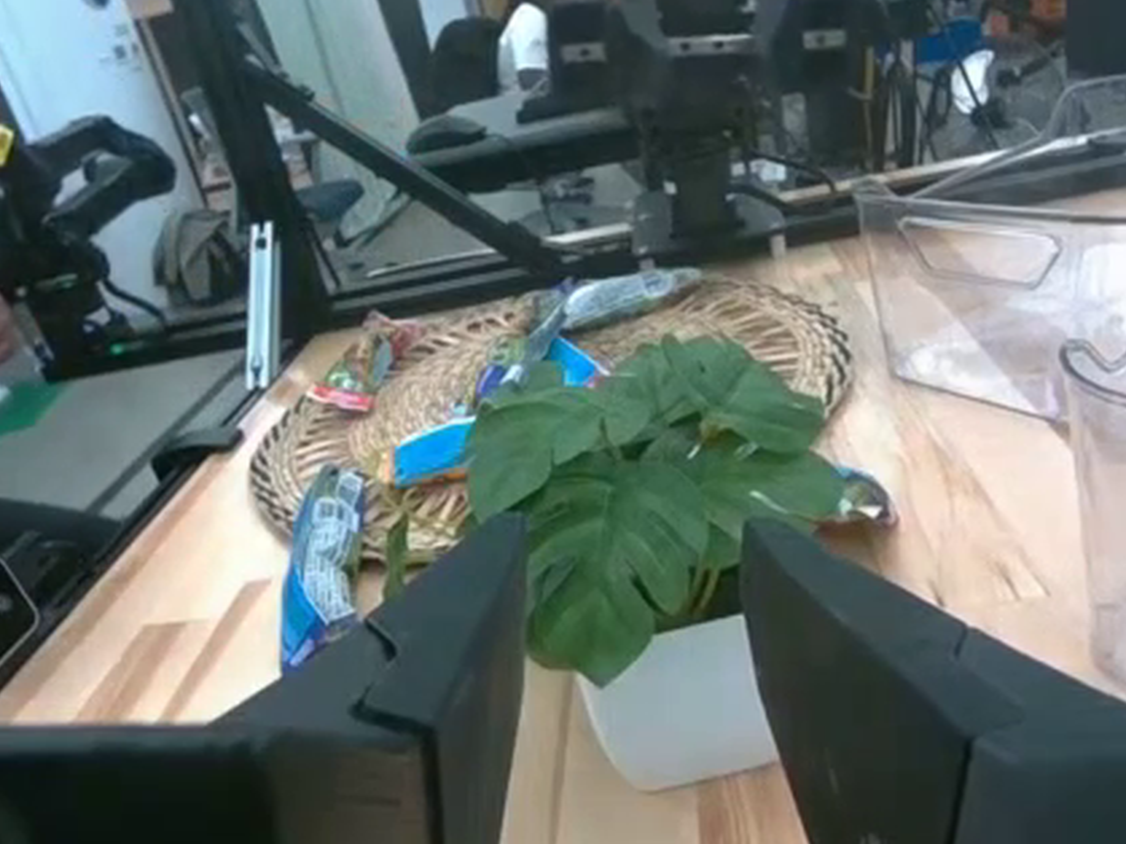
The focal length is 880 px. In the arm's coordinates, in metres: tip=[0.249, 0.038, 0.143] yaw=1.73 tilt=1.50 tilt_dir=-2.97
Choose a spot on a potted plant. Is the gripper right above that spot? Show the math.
Potted plant: pixel (638, 460)
Where the gripper would land: below the picture
Error right in the picture ≈ 0.002 m
Error up in the picture ≈ 0.097 m
Picture right, in the arm's axes = (cos(yaw), sin(yaw)) = (cos(1.73), sin(1.73)) = (-0.159, 0.987)
Picture up, in the arm's axes = (-sin(yaw), cos(yaw)) = (-0.987, -0.159)
Move = error right × picture right + error up × picture up = 0.002 × (-0.159, 0.987) + 0.097 × (-0.987, -0.159) = (-0.096, -0.013) m
New position = tip + move = (0.249, 0.038) + (-0.096, -0.013) = (0.153, 0.025) m
Length of the move = √((-0.096)² + (-0.013)²) = 0.097 m
Lined up (within 0.02 m)? 0.097 ≥ 0.02, so no
